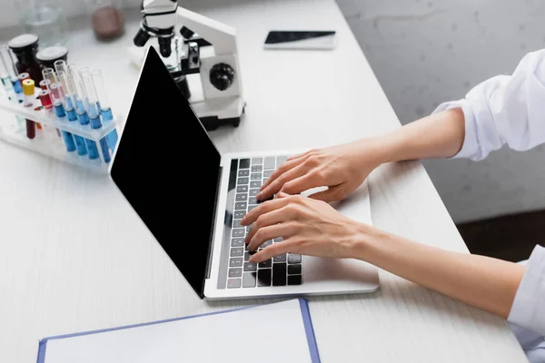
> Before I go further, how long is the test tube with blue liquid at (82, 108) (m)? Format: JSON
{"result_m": 0.15}
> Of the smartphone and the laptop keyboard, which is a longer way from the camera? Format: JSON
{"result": "smartphone"}
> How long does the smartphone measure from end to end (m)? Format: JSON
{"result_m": 0.14}
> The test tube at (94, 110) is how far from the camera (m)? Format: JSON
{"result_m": 1.29}
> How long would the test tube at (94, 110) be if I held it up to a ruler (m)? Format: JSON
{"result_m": 0.15}
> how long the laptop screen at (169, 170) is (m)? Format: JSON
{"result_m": 0.34}
